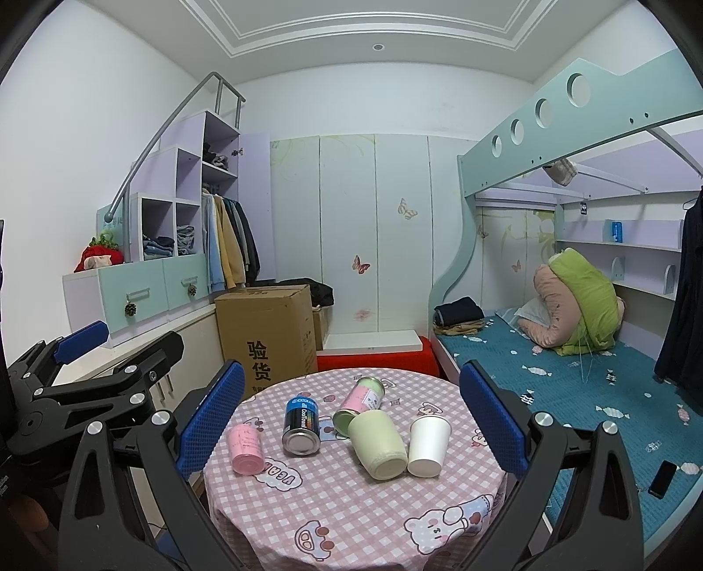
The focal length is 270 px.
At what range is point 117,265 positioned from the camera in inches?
28.63

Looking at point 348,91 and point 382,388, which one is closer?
point 382,388

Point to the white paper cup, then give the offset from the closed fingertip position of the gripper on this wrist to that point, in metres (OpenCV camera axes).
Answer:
[426,446], offset (0.111, 0.200, 0.209)

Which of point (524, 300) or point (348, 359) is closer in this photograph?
point (348, 359)

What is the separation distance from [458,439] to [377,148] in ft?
6.096

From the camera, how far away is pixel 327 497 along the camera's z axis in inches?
11.99

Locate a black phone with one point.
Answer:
(663, 479)

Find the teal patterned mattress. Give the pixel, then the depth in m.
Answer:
[570,395], 0.776 m

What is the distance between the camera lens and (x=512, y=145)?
96.5cm

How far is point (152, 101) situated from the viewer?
1.104 m

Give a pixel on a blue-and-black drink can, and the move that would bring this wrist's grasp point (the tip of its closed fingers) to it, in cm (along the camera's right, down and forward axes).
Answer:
(301, 424), offset (-8.2, 19.3, 27.4)

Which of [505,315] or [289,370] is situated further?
[505,315]

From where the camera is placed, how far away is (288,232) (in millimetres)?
1886

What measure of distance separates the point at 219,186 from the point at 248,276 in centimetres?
74.6

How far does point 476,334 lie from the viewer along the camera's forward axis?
1.595 meters

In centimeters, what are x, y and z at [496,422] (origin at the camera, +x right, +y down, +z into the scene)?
(5.0, 4.7, 7.5)

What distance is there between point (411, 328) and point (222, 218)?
4.863ft

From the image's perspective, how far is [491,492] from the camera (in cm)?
26.5

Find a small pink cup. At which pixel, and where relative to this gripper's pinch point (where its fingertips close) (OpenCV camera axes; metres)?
(246, 448), offset (-0.162, 0.215, 0.213)

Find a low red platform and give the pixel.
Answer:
(377, 360)

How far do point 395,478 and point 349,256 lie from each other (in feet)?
5.378

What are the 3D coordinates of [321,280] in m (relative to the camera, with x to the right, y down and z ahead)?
(-0.205, -0.039, 1.928)

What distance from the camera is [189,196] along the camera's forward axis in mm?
1292
